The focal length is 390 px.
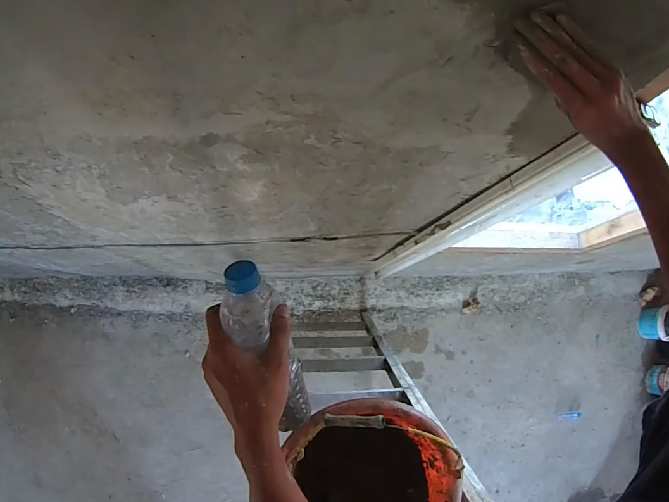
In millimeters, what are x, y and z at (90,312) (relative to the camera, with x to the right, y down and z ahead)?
(-1467, 344, 1970)

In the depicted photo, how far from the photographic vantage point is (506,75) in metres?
0.365

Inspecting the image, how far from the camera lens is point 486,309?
89.88 inches

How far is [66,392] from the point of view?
71.14 inches

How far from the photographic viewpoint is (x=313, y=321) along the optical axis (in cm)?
220.4

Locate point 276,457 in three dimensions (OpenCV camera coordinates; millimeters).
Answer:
(-58, 183, 313)

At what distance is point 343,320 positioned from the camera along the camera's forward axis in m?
2.225

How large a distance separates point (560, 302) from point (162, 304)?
255.6 centimetres

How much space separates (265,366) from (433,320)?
2059mm

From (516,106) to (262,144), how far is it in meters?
0.353

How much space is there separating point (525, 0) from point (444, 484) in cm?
63.2

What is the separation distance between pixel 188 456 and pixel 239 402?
2.013 meters

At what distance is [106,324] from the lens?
6.512 feet

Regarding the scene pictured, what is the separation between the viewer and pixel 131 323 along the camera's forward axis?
2.031 meters

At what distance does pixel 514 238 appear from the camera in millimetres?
1312

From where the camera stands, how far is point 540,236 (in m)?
1.336

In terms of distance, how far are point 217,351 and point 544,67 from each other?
1.246 ft

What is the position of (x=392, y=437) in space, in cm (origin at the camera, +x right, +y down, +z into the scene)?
(10.6, 37.2, 71.1)
